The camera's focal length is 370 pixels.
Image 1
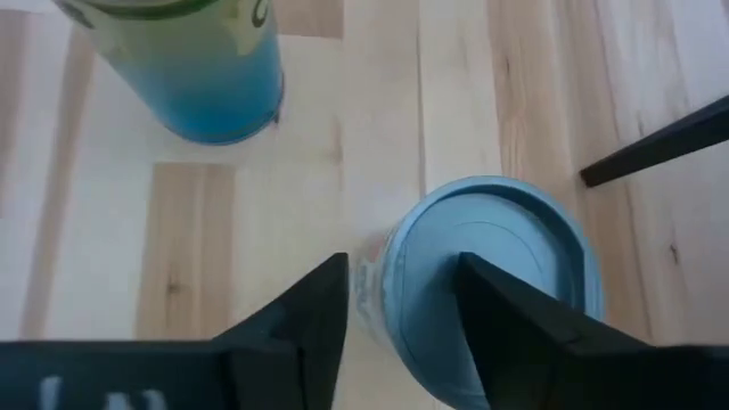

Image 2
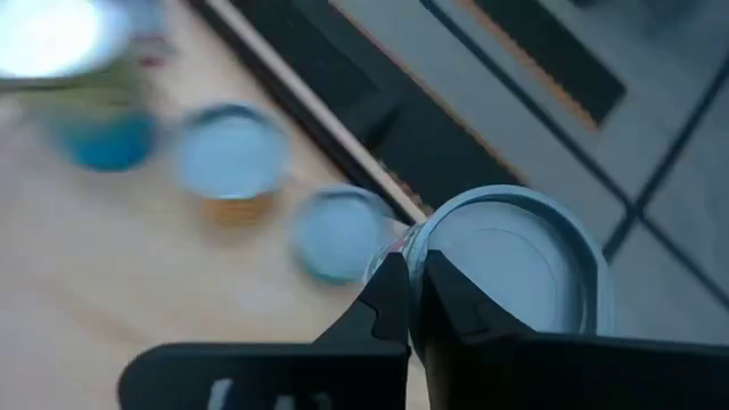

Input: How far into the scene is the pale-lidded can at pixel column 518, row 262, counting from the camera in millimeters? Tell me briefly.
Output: About 117mm from the camera.
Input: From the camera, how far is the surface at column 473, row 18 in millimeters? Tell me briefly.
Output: Roughly 1856mm.
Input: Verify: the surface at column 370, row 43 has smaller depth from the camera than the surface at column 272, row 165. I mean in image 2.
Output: nope
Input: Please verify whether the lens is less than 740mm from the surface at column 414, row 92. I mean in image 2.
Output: nope
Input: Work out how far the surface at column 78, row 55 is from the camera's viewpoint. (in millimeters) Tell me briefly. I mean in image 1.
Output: Looks like 179mm.
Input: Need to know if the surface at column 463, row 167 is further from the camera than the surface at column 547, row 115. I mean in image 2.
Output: nope
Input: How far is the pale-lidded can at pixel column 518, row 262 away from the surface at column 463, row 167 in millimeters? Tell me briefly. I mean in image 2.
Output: About 1464mm.
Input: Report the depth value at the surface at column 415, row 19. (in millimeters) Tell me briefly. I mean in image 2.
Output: It's about 1750mm away.
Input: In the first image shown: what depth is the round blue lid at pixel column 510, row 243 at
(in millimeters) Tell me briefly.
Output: Looks like 114mm.
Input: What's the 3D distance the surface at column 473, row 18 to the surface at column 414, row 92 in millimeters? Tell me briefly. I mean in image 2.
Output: roughly 617mm
